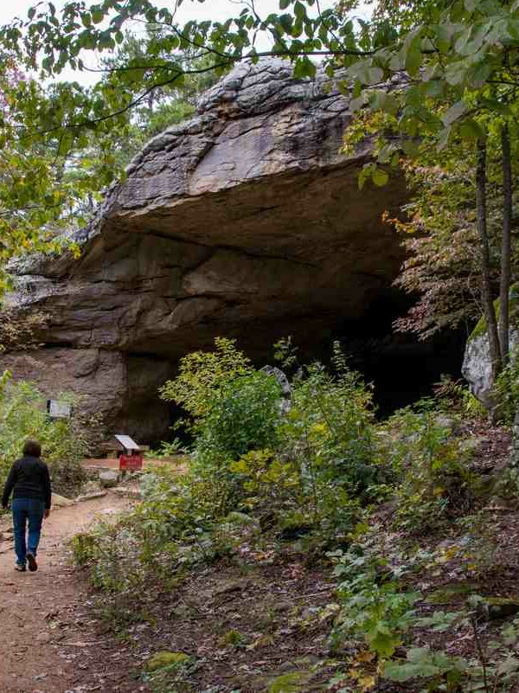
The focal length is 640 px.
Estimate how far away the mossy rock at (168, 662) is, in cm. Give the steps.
Edges: (145, 663), (190, 660)
Real size: about 27.8 cm
Apparent size = sqrt((190 - 145)^2 + (663 - 660)^2) = 45 px
Distance = focal length * real size / apparent size = 640 * 27.8 / 45 = 395.4 cm
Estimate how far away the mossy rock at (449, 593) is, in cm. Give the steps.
Edges: (428, 593), (472, 593)
Real size: about 25.2 cm
Apparent size = 472 - 428 = 44 px
Distance = focal length * real size / apparent size = 640 * 25.2 / 44 = 366.5 cm
